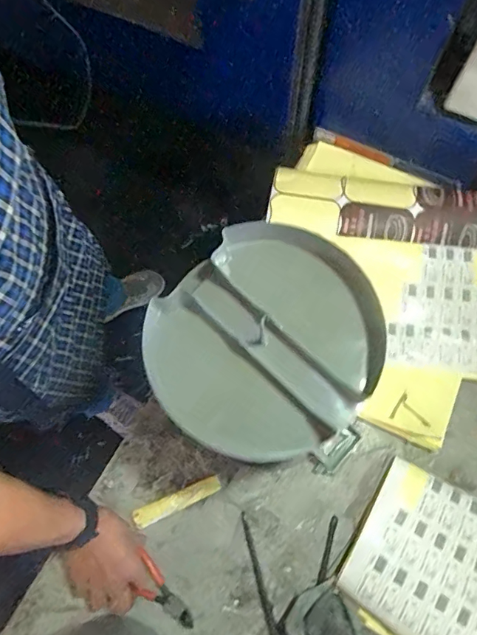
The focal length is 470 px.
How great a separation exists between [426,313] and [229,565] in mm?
436

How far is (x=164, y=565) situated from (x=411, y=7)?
73.4cm

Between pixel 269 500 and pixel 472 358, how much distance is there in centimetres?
34.2

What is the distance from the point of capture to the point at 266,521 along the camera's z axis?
605 mm

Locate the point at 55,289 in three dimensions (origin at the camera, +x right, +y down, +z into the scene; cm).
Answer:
(-20.3, -3.1, 51.6)

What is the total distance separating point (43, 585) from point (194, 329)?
0.427 m

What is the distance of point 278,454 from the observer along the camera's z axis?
1.276 feet

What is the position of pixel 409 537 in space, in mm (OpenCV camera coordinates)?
(206, 265, 564)

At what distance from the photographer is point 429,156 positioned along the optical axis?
0.691 m

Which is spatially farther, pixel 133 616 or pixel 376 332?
pixel 133 616

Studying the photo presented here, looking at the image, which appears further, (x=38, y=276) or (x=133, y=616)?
(x=133, y=616)

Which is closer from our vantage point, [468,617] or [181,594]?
[468,617]

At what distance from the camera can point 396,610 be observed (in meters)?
0.536

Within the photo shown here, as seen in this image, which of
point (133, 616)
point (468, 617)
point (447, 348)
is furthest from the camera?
point (447, 348)

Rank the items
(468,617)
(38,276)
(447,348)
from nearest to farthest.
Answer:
(38,276) < (468,617) < (447,348)

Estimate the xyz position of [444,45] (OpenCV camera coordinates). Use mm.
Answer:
(240, -318, 545)

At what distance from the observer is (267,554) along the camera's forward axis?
1.942 feet

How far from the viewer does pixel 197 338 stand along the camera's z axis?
0.436m

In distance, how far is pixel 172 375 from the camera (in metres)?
0.409

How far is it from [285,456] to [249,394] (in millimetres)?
62

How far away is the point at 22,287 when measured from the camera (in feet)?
1.416

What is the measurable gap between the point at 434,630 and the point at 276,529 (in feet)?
0.667

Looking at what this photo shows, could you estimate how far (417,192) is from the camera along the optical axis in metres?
0.701
